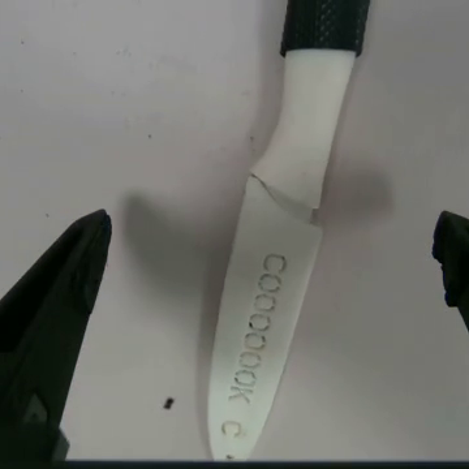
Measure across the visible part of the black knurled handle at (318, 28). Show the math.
Physical size ≈ 2.3 cm
Endpoints: (284, 28), (365, 28)
Size in the image = 365 − 284 = 81 px
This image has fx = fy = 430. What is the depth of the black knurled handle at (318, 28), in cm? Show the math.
Distance = focal length × physical size ÷ size in the image = 430 × 2.3 ÷ 81 = 12.2 cm
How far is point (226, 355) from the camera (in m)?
0.154
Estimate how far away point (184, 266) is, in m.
0.150
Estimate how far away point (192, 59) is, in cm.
13.0
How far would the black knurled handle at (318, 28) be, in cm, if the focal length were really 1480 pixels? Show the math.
Distance = focal length × physical size ÷ size in the image = 1480 × 2.3 ÷ 81 = 42.0 cm
